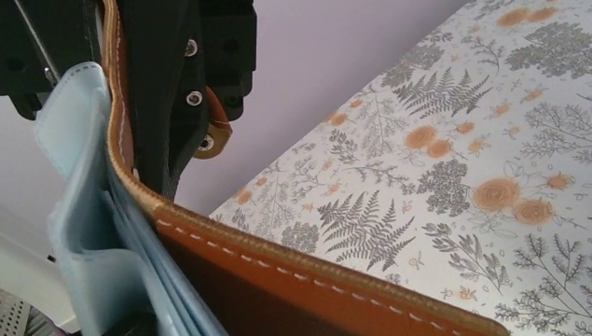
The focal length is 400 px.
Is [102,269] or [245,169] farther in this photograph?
[245,169]

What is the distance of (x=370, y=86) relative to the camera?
68.8 cm

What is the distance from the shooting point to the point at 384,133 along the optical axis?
57.4 centimetres

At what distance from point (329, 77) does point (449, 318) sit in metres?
0.676

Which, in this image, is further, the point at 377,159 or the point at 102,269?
the point at 377,159

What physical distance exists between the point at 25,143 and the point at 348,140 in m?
0.497

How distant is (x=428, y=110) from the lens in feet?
1.812

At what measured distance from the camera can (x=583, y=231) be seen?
328 mm

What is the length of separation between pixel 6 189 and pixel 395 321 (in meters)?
0.738

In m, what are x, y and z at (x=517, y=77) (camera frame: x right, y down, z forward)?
(0.269, -0.110, 0.497)

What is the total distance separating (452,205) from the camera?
42.0 cm

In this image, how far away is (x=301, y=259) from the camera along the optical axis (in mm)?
65

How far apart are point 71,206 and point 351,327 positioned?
0.053m

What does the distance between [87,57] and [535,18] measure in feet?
2.008

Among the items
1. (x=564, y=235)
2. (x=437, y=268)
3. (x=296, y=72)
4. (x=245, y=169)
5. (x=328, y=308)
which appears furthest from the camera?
(x=245, y=169)

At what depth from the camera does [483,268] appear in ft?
1.158

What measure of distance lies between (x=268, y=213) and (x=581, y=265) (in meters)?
0.393

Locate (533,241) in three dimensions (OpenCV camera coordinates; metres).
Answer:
(0.204, 0.063, 0.345)

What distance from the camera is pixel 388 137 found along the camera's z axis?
561 millimetres

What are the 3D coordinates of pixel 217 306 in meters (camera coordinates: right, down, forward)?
(-0.015, 0.027, 0.076)

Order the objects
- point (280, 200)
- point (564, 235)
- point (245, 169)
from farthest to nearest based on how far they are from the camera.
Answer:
point (245, 169), point (280, 200), point (564, 235)

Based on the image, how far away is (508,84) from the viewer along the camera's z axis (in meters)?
0.498
